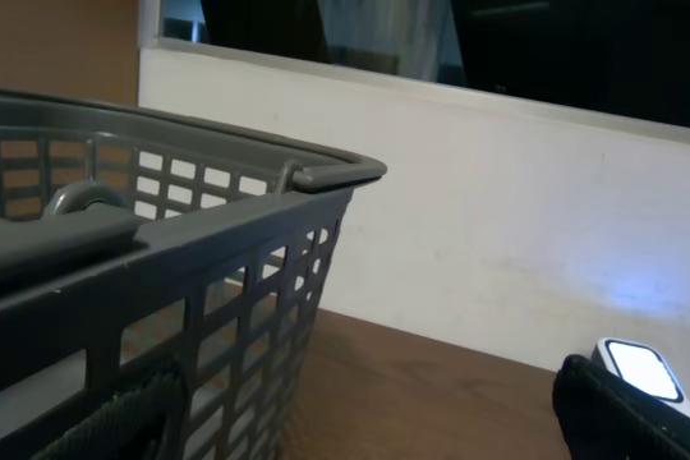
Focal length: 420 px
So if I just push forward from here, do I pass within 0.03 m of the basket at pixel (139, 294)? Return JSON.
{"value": false}
